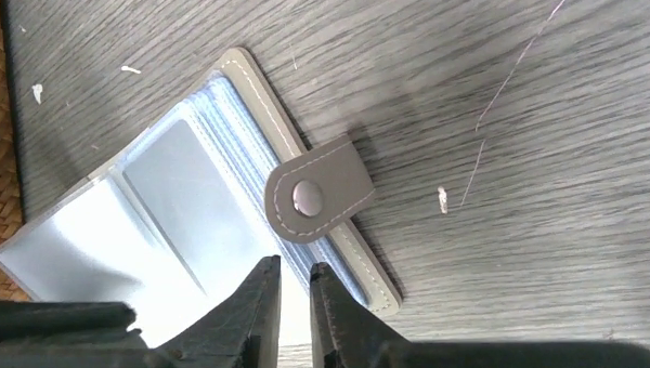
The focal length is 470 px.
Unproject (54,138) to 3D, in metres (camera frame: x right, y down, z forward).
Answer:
(-0.129, -0.022, 0.218)

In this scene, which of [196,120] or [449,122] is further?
[196,120]

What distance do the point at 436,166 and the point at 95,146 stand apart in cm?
15.1

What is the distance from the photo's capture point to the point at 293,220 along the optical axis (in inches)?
5.18

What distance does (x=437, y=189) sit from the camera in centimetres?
14.1

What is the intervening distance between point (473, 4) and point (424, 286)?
3.41 inches

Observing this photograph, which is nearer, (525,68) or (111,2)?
(525,68)

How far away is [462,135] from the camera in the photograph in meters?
0.131

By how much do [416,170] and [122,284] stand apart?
0.172m

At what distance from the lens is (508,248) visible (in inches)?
5.42

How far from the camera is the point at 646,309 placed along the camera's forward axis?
127 mm

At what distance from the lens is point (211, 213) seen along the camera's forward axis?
184 mm

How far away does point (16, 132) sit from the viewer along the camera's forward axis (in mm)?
231

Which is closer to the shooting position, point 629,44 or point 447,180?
point 629,44

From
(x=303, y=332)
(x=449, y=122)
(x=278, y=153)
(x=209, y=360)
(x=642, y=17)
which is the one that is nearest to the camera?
(x=209, y=360)

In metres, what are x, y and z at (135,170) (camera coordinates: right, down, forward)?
(-0.081, -0.006, 0.196)

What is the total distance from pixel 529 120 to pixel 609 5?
2.9 cm

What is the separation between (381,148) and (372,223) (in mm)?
27

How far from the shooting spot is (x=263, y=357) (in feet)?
0.299

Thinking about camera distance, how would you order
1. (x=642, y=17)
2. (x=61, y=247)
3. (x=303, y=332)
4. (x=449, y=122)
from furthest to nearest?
1. (x=61, y=247)
2. (x=303, y=332)
3. (x=449, y=122)
4. (x=642, y=17)

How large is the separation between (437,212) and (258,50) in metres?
0.075

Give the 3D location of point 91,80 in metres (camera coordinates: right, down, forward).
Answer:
(-0.096, -0.042, 0.190)

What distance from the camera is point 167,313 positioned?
23.1 centimetres
